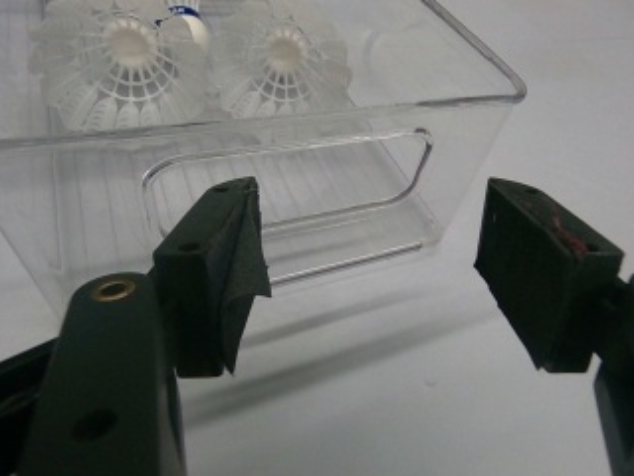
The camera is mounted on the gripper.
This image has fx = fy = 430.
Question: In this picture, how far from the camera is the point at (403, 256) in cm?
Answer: 18 cm

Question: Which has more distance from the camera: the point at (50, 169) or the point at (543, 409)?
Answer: The point at (543, 409)

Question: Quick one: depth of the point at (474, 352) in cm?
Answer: 16 cm

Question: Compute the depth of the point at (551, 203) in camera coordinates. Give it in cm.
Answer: 9 cm

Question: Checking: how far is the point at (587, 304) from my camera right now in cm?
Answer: 8 cm

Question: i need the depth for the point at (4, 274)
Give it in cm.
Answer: 16 cm

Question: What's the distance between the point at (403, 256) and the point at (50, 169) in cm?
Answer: 13 cm

